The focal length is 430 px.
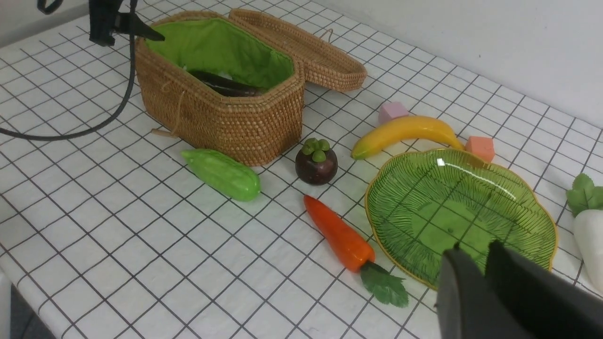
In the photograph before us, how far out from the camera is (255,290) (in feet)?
1.715

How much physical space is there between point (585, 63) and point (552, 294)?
0.798m

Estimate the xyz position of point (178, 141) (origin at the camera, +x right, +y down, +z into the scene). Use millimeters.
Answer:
(-212, -58, 687)

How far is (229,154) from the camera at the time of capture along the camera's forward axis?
0.637 metres

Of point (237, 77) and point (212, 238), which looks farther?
point (237, 77)

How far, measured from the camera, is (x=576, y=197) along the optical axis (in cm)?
62.2

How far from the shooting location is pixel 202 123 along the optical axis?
0.615 m

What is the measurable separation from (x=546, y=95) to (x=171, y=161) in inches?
26.92

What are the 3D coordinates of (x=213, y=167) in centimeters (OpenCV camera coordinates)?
(-13.6, -1.3, 59.6)

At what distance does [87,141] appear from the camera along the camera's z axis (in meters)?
0.675

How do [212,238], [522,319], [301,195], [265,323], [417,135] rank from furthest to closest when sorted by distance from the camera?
[417,135]
[301,195]
[212,238]
[265,323]
[522,319]

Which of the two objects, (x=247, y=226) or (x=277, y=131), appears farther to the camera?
(x=277, y=131)

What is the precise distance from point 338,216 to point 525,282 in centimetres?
51.3

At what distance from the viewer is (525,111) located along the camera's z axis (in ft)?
2.600

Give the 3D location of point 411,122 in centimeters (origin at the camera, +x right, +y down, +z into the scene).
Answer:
(16.7, -9.1, 70.4)

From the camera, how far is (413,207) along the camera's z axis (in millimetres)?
624

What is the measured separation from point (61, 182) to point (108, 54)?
1.090 ft

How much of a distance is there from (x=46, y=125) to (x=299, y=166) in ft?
1.377

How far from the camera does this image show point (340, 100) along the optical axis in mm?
785

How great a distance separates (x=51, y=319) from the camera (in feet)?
1.591

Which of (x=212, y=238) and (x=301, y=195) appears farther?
(x=301, y=195)

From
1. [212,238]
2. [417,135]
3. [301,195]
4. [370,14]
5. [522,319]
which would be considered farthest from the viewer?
[370,14]

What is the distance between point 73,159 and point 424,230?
0.528 m
